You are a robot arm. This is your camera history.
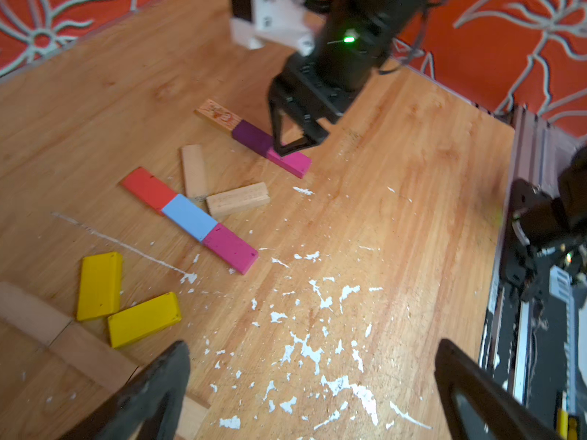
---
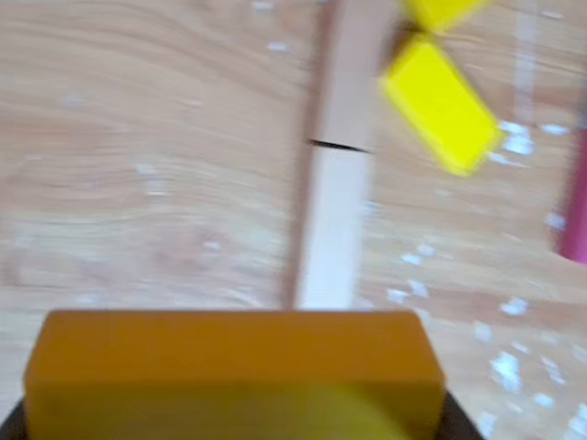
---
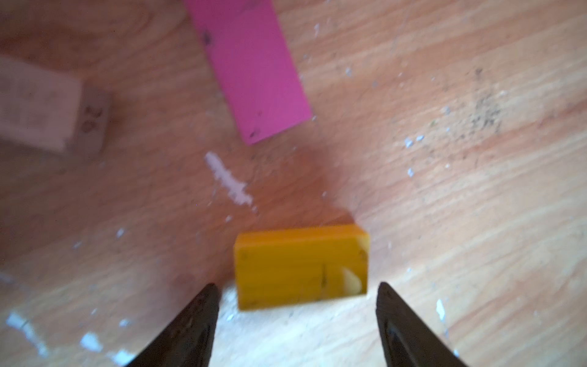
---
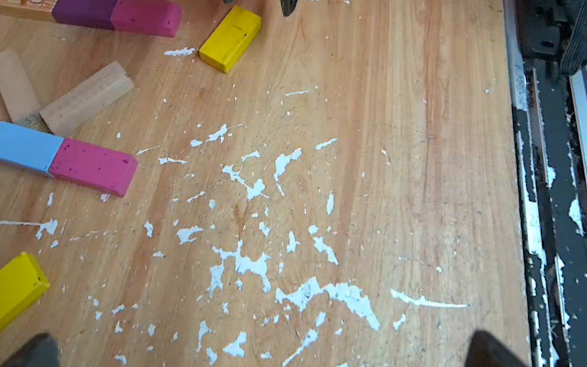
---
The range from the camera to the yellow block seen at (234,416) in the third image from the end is 83 mm.
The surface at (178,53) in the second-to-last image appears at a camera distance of 82 mm.
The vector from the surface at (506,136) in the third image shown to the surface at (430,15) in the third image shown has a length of 75 mm.
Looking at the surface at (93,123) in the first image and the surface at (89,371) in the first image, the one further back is the surface at (93,123) in the first image.
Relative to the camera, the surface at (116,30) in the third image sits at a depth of 78 mm.
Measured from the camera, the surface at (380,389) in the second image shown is 84 mm away.
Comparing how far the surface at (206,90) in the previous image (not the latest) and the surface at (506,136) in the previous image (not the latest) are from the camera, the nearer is the surface at (206,90) in the previous image (not the latest).
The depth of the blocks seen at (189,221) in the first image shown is 302 mm.
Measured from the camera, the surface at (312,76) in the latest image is 356 mm away.
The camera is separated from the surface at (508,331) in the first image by 313 mm.
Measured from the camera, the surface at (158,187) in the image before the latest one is 87 mm away.
